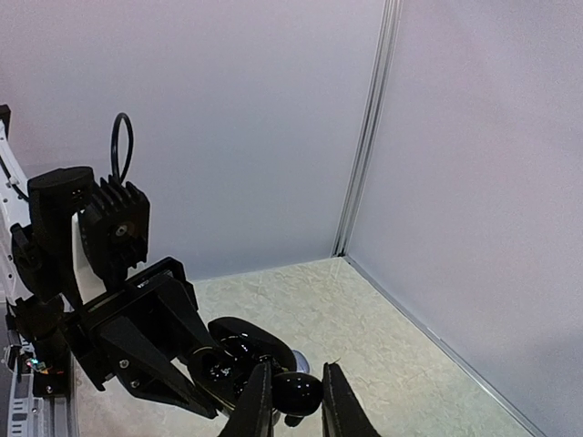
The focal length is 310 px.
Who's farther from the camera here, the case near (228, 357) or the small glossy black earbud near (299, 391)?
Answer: the case
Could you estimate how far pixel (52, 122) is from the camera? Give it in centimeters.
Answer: approx. 43.9 cm
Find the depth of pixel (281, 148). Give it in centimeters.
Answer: approx. 71.4 cm
